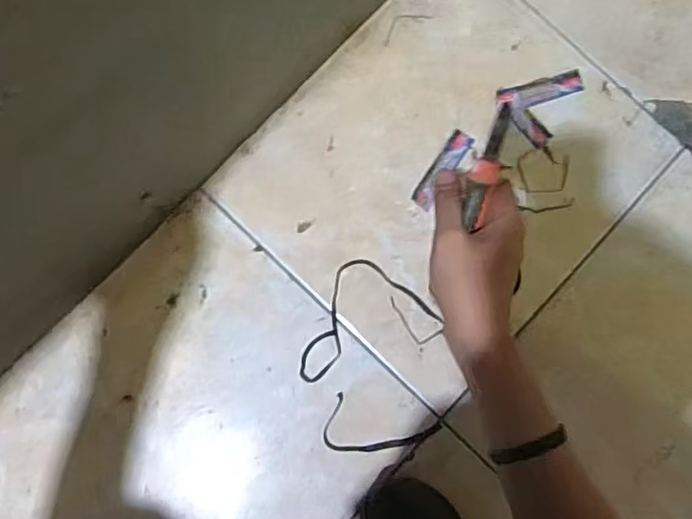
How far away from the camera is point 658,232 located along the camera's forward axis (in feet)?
2.052

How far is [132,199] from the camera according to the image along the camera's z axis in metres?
0.544

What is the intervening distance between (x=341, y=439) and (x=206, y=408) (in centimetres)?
13.7

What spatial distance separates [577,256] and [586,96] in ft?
0.578

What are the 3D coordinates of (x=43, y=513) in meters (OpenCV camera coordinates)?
(-0.290, 0.243, 0.593)

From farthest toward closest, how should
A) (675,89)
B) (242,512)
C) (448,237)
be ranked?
(675,89) > (242,512) > (448,237)

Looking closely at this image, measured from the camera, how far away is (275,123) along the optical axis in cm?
64.5

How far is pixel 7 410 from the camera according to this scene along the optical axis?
0.602 meters

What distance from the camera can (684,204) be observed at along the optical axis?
2.106 feet

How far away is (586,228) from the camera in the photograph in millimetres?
637

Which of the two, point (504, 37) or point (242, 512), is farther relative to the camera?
point (504, 37)

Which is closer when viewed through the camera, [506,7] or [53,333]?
[53,333]

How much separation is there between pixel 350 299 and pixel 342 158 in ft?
0.491

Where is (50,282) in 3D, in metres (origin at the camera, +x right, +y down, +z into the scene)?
(-0.245, 0.019, 0.512)

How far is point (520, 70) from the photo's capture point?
2.164ft

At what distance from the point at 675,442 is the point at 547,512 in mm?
274

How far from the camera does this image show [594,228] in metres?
0.640

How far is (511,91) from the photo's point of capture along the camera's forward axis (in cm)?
65.6

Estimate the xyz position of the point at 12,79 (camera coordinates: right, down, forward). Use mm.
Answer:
(-168, -91, 313)

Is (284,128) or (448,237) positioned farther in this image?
(284,128)

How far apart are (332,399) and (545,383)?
0.217 meters

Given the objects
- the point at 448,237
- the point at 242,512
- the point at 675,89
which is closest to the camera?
the point at 448,237

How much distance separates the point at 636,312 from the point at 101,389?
1.810 feet
